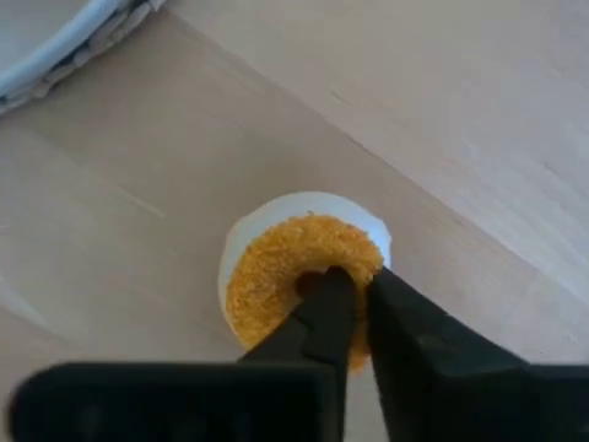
From this vantage point, how far off is the orange mini donut? Roughly is fine. Reply in plain English. -> 10 centimetres or so.
At what distance from the camera does pixel x=463, y=161 appear? Roughly is fine. Reply in plain English. -> 12 centimetres from the camera.
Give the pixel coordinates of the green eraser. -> The camera can't see the green eraser from here.
